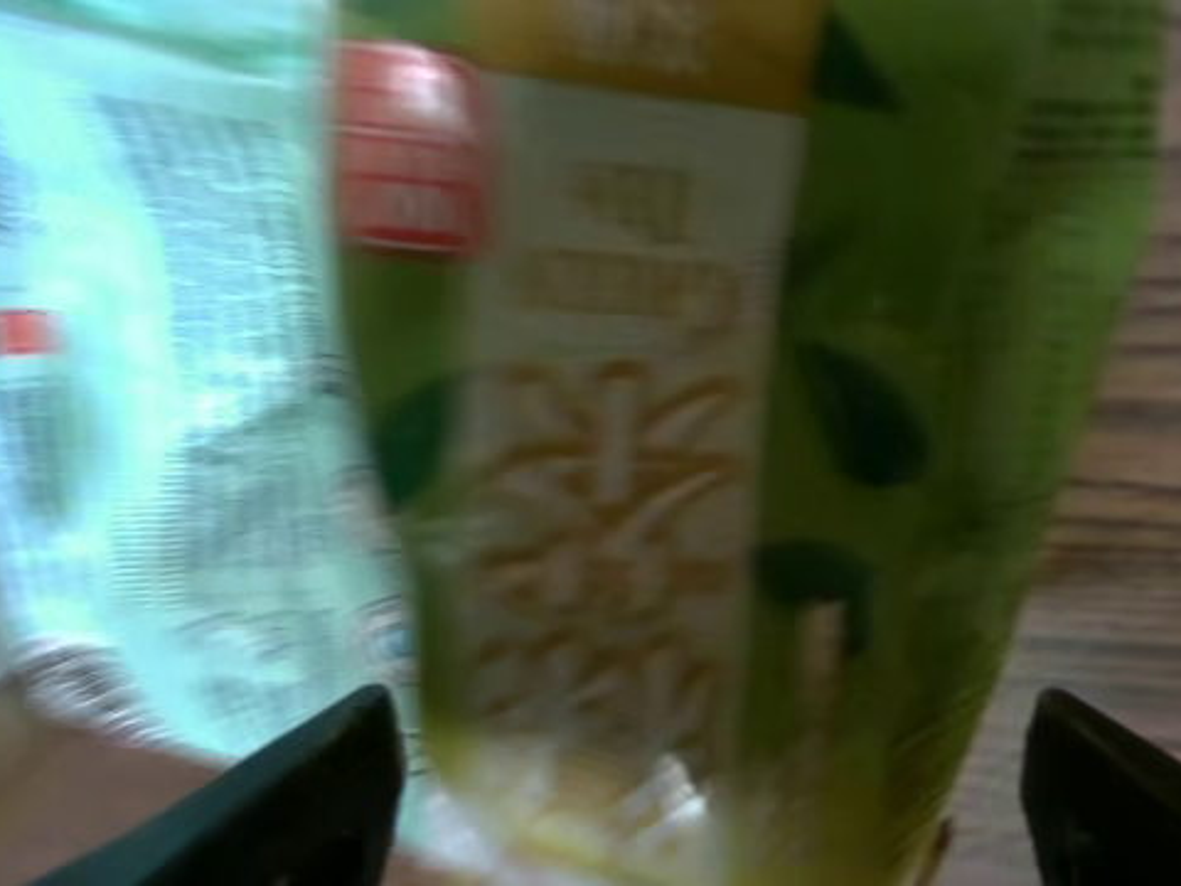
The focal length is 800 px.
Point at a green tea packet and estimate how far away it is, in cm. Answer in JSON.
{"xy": [734, 286], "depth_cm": 7.7}
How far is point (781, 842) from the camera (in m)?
0.093
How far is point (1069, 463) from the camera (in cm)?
10.5
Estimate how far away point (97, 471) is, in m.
0.101
